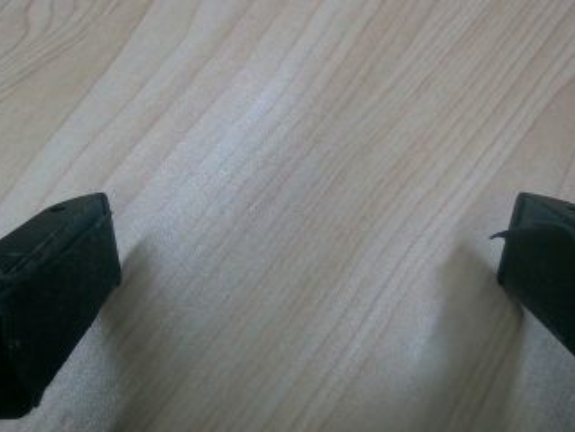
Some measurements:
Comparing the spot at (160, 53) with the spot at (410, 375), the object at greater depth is the spot at (160, 53).
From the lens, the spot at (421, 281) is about 9.6 cm away.
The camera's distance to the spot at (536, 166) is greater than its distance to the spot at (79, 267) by 3.9 cm.
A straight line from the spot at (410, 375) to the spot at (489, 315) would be 2.4 cm long.
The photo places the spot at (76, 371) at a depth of 8.6 cm.
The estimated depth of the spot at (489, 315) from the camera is 9.3 cm.
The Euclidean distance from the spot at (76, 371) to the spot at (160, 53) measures 9.3 cm.
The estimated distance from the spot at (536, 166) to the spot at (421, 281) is 4.9 cm.
